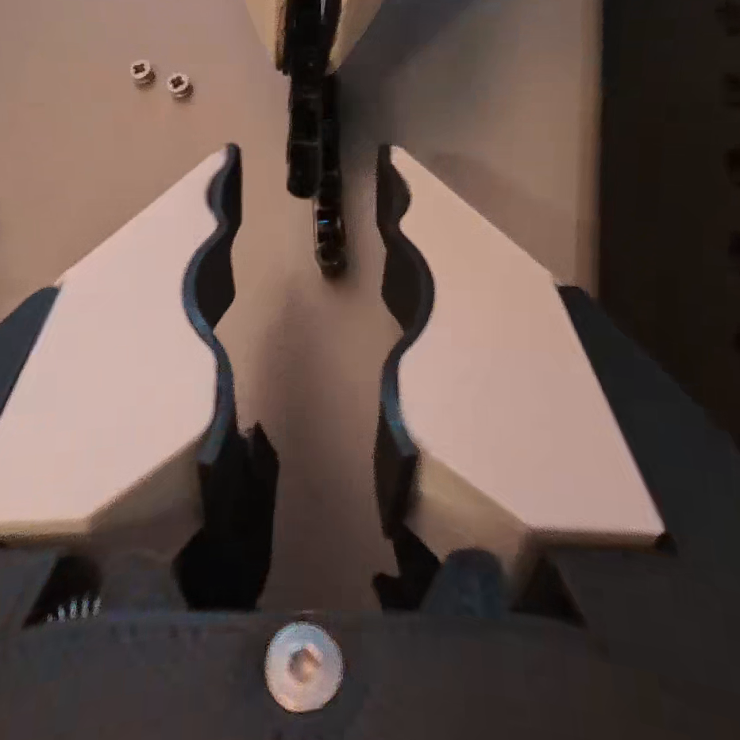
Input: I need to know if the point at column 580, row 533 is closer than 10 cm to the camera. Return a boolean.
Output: True
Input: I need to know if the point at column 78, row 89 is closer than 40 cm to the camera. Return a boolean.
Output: True
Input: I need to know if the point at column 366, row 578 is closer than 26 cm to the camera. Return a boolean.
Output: True
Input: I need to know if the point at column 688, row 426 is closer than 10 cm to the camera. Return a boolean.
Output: True
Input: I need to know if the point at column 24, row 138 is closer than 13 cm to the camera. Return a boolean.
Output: False
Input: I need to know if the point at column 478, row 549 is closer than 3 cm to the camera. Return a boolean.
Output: False
